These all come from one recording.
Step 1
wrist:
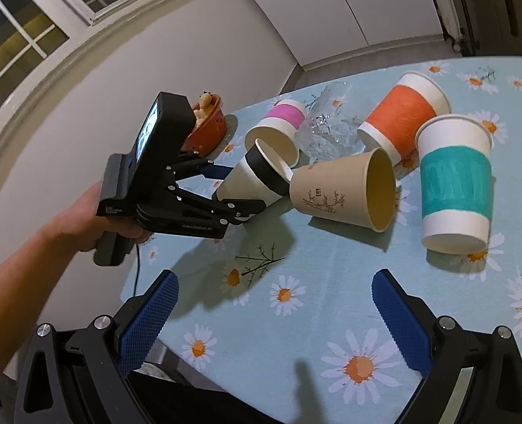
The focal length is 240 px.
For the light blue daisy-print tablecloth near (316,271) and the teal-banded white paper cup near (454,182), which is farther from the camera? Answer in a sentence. Between the light blue daisy-print tablecloth near (316,271) and the teal-banded white paper cup near (454,182), the greater distance from the camera belongs to the light blue daisy-print tablecloth.
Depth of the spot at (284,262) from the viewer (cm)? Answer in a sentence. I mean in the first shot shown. The spot at (284,262) lies at roughly 25 cm from the camera.
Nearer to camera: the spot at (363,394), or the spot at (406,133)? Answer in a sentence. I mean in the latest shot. When the spot at (363,394) and the spot at (406,133) are compared by distance to the camera, the closer is the spot at (363,394).
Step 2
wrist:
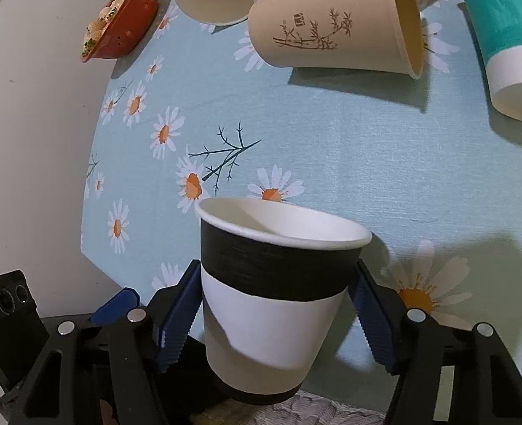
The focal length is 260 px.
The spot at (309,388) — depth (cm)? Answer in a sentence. The spot at (309,388) is at a depth of 14 cm.
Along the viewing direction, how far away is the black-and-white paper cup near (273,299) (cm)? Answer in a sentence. The black-and-white paper cup near (273,299) sits 8 cm from the camera.
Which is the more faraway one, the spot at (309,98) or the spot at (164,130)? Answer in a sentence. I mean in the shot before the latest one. Checking the spot at (309,98) against the spot at (164,130), the farther from the camera turns out to be the spot at (309,98).
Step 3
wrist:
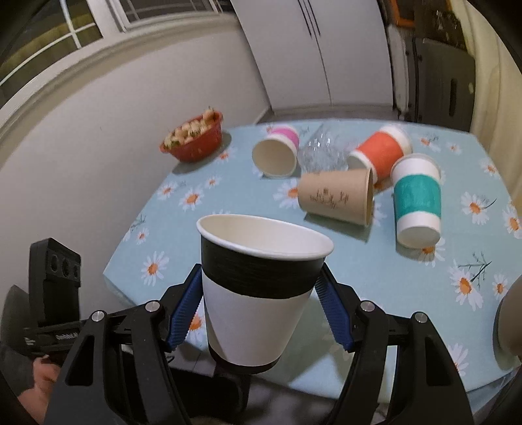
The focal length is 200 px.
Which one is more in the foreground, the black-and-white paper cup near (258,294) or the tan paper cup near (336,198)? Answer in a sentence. Of the black-and-white paper cup near (258,294) and the tan paper cup near (336,198), the lower depth value goes to the black-and-white paper cup.
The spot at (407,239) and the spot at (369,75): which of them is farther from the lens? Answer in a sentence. Of the spot at (407,239) and the spot at (369,75), the more distant from the viewpoint is the spot at (369,75).
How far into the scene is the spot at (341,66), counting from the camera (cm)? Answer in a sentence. The camera sees the spot at (341,66) at a depth of 105 cm.
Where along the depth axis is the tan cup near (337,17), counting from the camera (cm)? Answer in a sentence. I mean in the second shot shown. As far as I can tell, the tan cup near (337,17) is 8 cm from the camera.
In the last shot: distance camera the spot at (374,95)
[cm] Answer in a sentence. Relative to the camera, the spot at (374,95) sits at a depth of 112 cm.
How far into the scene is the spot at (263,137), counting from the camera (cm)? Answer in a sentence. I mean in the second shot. Measured from the camera, the spot at (263,137) is 17 cm away.
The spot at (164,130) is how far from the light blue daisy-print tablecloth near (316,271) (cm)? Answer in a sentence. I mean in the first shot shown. The 3D distance between the light blue daisy-print tablecloth near (316,271) and the spot at (164,130) comes to 18 cm.
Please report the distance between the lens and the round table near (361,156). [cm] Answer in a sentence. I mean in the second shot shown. The range from the camera to the round table near (361,156) is 13 cm.
